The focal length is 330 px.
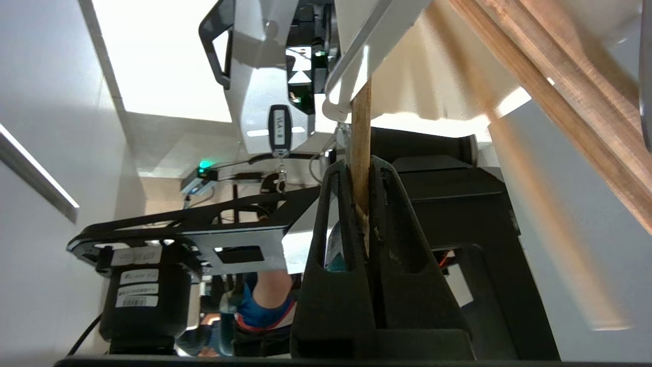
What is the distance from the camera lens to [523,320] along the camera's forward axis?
12.06 inches

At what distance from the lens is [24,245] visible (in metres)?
0.454

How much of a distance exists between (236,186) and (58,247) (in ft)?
3.693

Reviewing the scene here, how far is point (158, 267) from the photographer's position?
0.361 metres

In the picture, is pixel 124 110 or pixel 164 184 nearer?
pixel 124 110

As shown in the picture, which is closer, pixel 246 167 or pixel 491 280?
pixel 491 280

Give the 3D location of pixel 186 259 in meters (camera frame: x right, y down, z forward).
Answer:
(-0.158, 0.081, 0.382)

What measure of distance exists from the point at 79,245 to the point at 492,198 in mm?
456

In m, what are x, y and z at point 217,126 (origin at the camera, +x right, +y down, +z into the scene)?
(-0.395, -0.231, 1.233)

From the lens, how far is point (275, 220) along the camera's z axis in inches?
14.07

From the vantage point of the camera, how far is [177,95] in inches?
40.86

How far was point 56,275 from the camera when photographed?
0.553 m

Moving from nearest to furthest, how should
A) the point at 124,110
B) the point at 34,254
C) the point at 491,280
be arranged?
the point at 491,280, the point at 34,254, the point at 124,110

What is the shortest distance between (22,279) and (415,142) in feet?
1.833

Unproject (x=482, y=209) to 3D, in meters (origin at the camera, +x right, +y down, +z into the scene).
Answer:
(0.176, 0.022, 0.367)

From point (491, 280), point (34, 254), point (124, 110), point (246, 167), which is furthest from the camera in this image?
point (246, 167)

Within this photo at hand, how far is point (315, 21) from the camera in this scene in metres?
0.563

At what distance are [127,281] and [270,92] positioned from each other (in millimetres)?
408

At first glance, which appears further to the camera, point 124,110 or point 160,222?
point 124,110

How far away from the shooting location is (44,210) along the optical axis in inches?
20.08

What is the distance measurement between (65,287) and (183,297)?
37.1 cm

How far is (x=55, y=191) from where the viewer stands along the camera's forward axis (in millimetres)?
544

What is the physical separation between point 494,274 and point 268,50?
0.458 m
